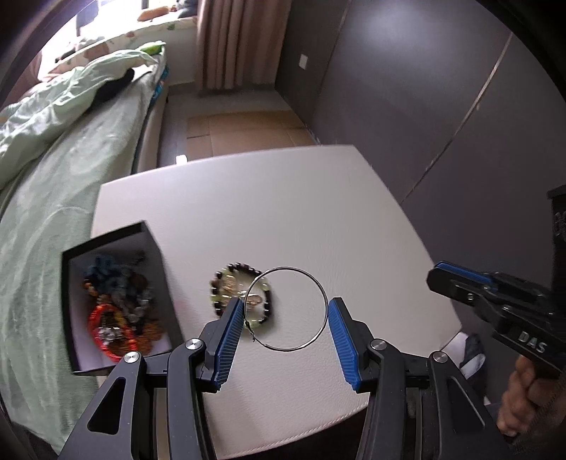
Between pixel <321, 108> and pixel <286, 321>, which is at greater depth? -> pixel <321, 108>
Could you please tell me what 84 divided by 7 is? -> It is 12.
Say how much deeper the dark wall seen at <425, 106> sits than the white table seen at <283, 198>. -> 0.19 metres
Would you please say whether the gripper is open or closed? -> The gripper is open.
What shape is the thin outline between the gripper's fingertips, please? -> It is a circle.
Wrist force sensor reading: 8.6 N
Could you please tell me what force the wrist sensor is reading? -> The wrist force sensor reads 8.6 N.
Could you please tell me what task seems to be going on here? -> The robot seems to be sorting or moving bracelets and similar jewellery between the table and a box.
